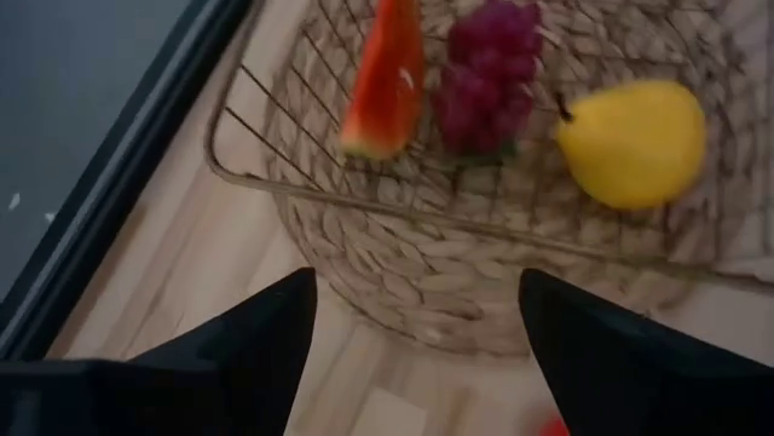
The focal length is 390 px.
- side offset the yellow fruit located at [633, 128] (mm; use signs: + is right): 121
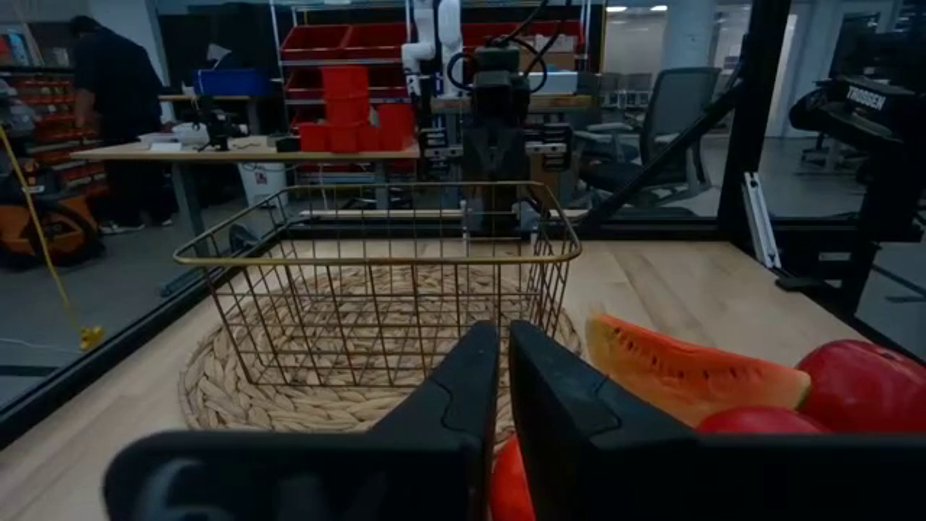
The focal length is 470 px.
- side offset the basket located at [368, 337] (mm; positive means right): -107
